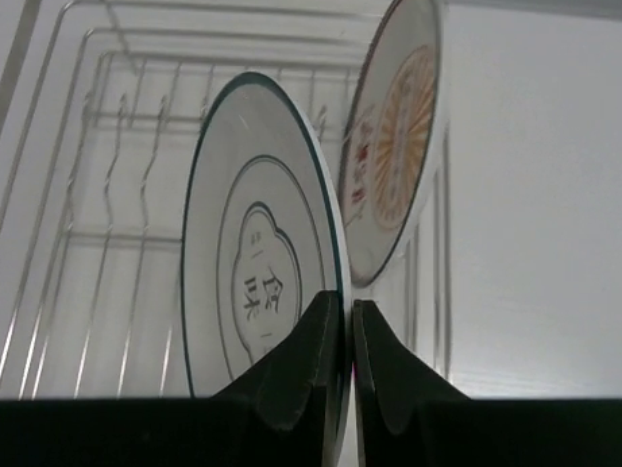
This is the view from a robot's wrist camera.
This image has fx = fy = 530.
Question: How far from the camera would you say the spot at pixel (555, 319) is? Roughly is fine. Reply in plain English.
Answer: The estimated depth of the spot at pixel (555, 319) from the camera is 41 centimetres.

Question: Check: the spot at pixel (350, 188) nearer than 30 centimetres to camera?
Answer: no

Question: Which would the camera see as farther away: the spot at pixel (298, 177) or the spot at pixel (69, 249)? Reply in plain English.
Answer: Of the spot at pixel (298, 177) and the spot at pixel (69, 249), the one sitting further away is the spot at pixel (69, 249).

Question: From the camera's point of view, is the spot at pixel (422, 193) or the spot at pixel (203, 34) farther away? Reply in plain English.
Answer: Of the spot at pixel (203, 34) and the spot at pixel (422, 193), the camera is farther from the spot at pixel (203, 34).

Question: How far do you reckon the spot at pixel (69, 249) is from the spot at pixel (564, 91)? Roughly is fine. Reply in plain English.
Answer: The estimated distance from the spot at pixel (564, 91) to the spot at pixel (69, 249) is 46 centimetres.

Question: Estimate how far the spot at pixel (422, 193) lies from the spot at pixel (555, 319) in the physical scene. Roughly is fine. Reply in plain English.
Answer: The spot at pixel (422, 193) lies at a distance from the spot at pixel (555, 319) of about 22 centimetres.

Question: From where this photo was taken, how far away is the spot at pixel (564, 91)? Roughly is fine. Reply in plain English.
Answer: The spot at pixel (564, 91) lies at roughly 48 centimetres from the camera.

